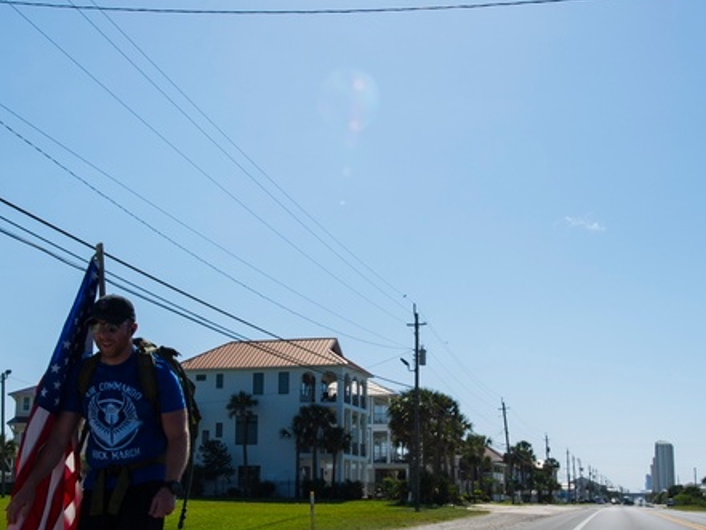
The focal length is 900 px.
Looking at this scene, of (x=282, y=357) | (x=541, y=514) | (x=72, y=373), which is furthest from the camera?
(x=282, y=357)

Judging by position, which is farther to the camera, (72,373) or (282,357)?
(282,357)

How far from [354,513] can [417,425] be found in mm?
8148

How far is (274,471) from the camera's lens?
69740 mm

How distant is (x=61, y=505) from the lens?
4.58m

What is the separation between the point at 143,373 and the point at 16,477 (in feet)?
2.82

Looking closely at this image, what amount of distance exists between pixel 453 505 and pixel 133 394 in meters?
57.6

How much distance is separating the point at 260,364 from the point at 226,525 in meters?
45.2

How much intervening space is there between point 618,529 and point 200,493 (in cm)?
4824

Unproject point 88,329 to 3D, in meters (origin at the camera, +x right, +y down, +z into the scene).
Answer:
(-1.50, 0.38, 5.11)

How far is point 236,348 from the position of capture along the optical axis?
76860mm

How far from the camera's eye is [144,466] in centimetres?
427

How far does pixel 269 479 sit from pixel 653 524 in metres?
41.7

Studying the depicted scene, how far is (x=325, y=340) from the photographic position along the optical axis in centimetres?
7708

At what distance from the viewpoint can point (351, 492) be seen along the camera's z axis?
67.4m

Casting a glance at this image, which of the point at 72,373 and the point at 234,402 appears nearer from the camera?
the point at 72,373

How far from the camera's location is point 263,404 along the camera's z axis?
71491 millimetres

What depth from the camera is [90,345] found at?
17.5ft

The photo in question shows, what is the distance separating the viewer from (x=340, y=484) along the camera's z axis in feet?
221

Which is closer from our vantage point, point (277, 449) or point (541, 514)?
point (541, 514)

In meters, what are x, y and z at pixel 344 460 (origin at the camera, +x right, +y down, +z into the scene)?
(-0.67, 16.47, 73.75)

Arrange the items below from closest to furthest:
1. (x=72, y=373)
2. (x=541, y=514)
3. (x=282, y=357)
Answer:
(x=72, y=373) < (x=541, y=514) < (x=282, y=357)

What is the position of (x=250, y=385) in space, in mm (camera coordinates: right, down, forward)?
(-8332, 9921, 72413)
